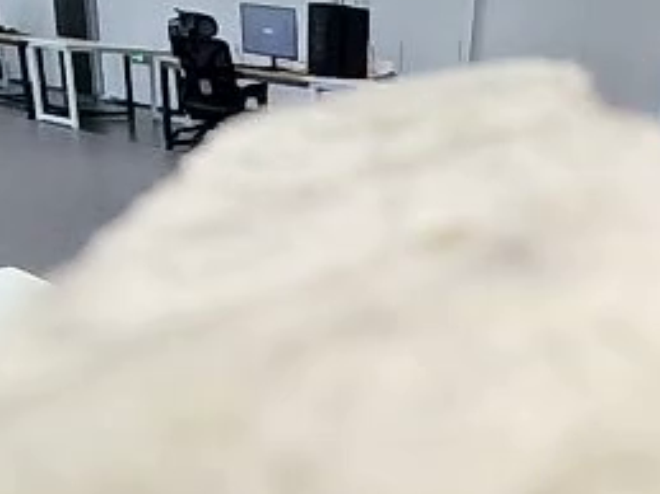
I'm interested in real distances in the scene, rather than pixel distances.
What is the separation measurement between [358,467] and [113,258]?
0.03 m

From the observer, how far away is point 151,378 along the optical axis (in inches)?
1.91

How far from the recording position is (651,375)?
45mm

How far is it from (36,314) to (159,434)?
0.02 metres

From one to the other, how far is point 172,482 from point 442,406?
1.6 centimetres

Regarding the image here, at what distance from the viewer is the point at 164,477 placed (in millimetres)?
43

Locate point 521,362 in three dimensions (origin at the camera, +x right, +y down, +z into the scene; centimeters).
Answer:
(1.2, 0.7, 4.6)

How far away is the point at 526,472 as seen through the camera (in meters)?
0.04

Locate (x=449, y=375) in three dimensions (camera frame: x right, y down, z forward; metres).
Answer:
(0.007, 0.008, 0.046)

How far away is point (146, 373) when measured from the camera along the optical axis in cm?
4.9

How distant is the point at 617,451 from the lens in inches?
1.64

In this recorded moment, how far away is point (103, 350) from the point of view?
0.05 meters

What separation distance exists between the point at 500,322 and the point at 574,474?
1.1cm

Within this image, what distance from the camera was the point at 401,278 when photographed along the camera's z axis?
0.05 m

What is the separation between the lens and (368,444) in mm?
43

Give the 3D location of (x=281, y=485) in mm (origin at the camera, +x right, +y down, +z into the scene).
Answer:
(-3, 13, 43)
